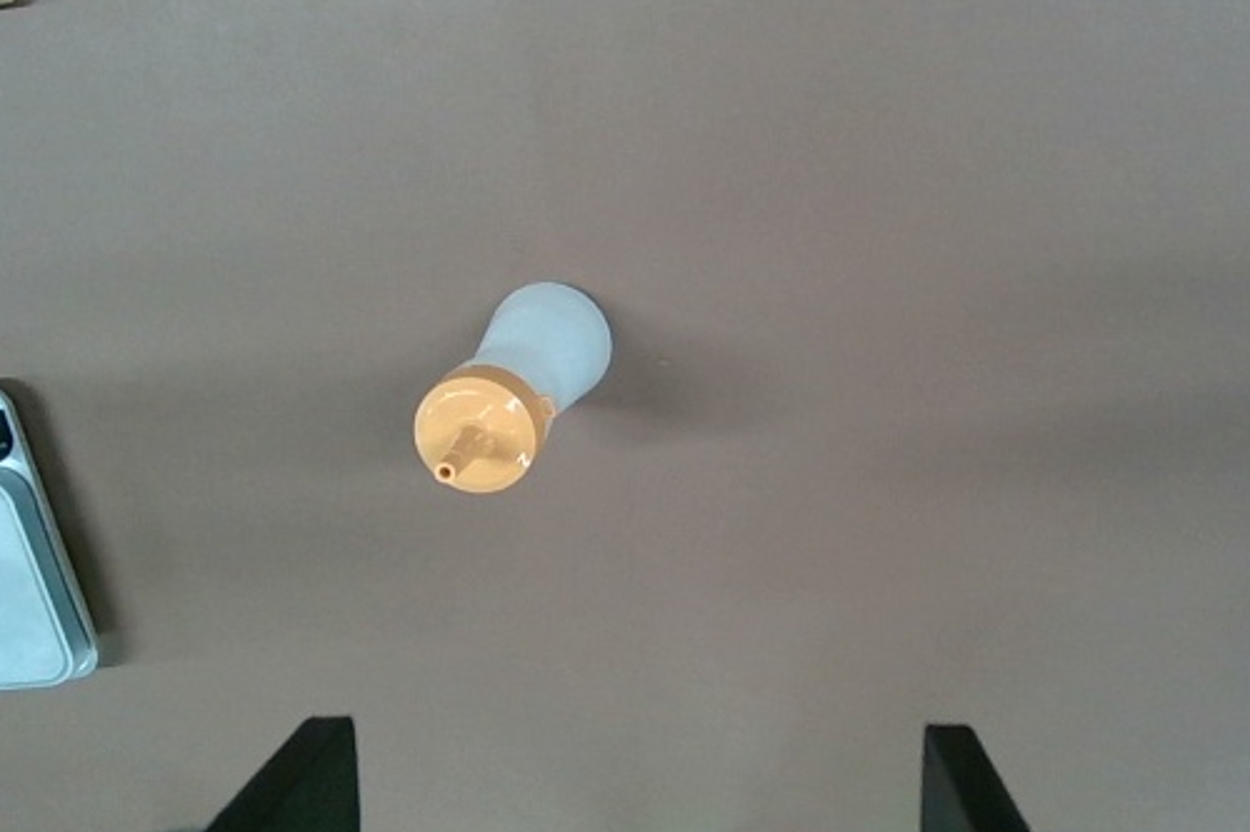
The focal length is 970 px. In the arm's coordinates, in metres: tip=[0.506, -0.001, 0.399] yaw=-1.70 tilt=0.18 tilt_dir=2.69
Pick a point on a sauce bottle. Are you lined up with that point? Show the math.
Sauce bottle: at (516, 383)
Where the gripper would land: (725, 296)
Gap right in the image ≈ -0.085 m
Gap up in the image ≈ -0.009 m
Image right, in the arm's axes = (cos(yaw), sin(yaw)) = (cos(-1.70), sin(-1.70)) = (-0.129, -0.992)
Image up, in the arm's axes = (-sin(yaw), cos(yaw)) = (0.992, -0.129)
Move = gap right · image right + gap up · image up = -0.085 · (-0.129, -0.992) + (-0.009) · (0.992, -0.129) = (0.002, 0.085) m
Goal = tip + move = (0.506, -0.001) + (0.002, 0.085) = (0.508, 0.084) m
Distance to move = √(0.002² + 0.085²) = 0.085 m
Lined up (within 0.02 m)? 0.085 ≥ 0.02, so no
